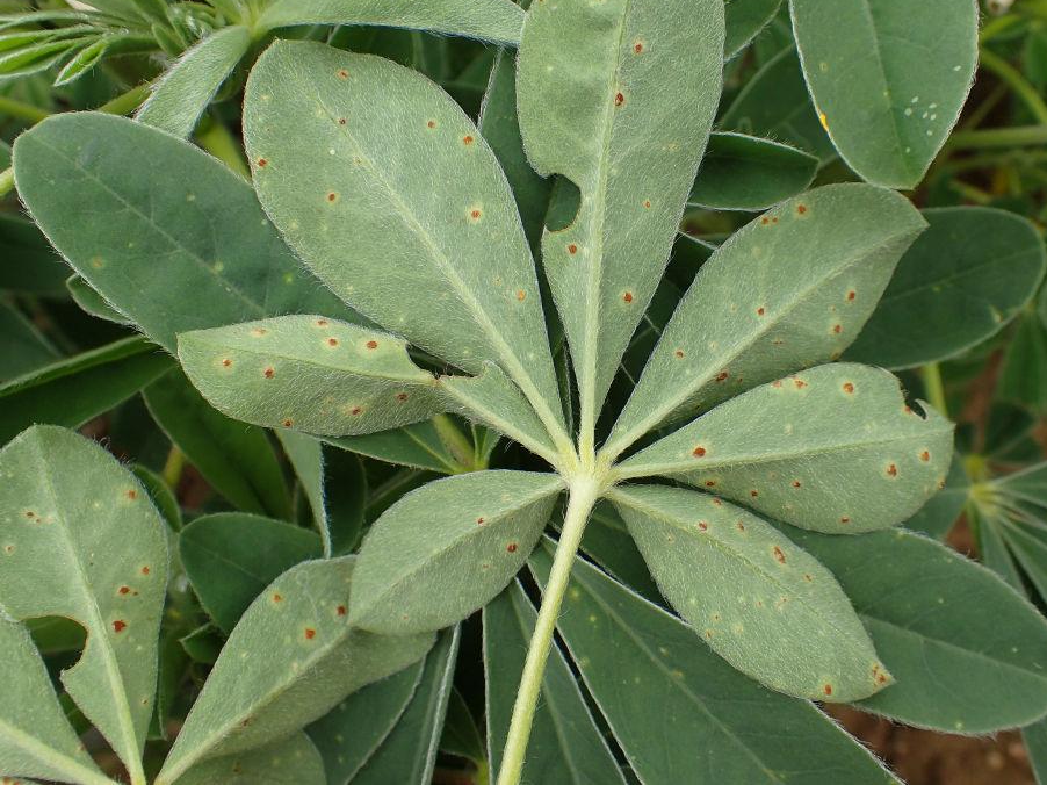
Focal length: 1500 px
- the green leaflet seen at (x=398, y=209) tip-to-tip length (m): 0.050
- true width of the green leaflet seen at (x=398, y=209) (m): 0.021
